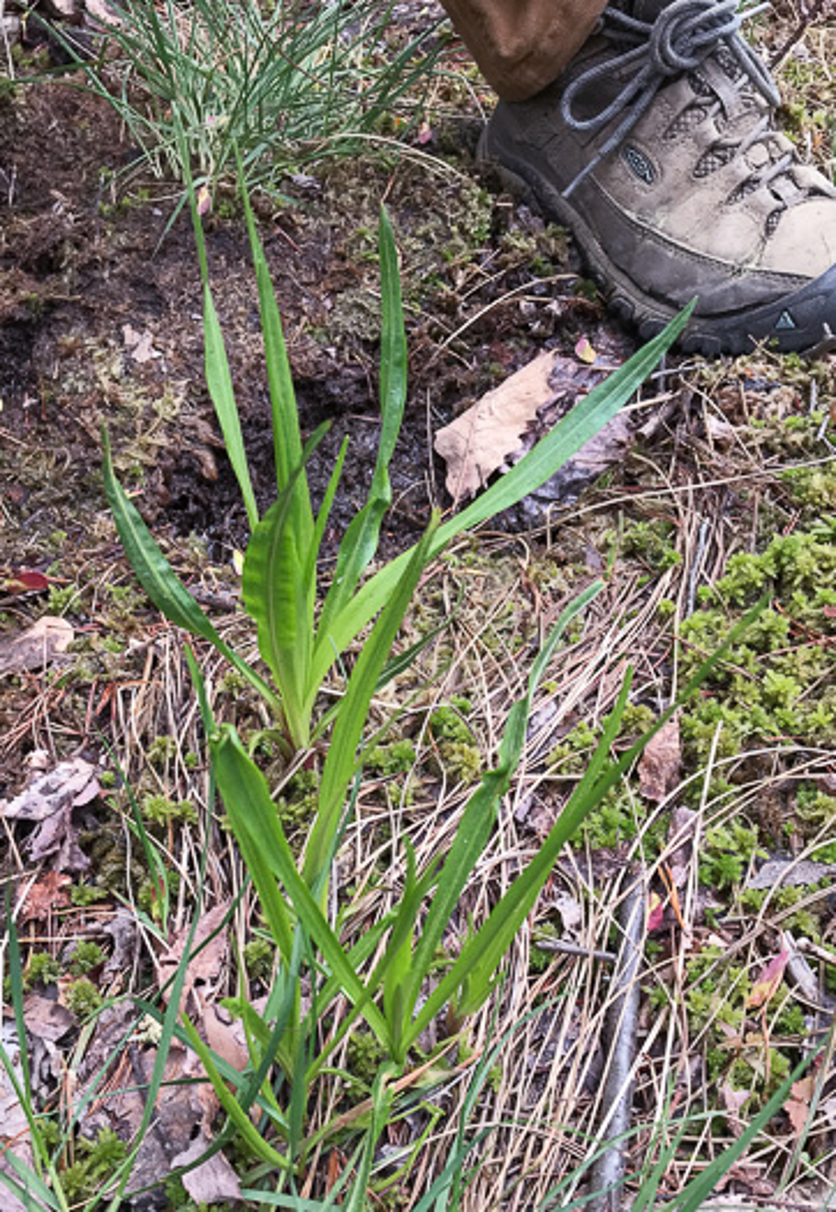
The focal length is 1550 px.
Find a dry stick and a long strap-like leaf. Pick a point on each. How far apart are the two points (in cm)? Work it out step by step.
Dry stick: pixel (620, 1053), depth ≈ 87.3 cm
Long strap-like leaf: pixel (502, 490), depth ≈ 92.9 cm
Gap in the image plane ≈ 32.7 cm
Depth gap = 92.9 - 87.3 = 5.6 cm
Total distance = √(gap in the image plane² + depth gap²) = √(32.7² + 5.6²) = 33.2 cm
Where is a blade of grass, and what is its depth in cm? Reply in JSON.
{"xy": [486, 809], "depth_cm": 76.3}
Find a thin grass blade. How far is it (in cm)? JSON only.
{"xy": [384, 453], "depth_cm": 90.9}
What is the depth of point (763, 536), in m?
1.12
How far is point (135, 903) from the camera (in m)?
0.93
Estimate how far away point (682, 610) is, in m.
1.08
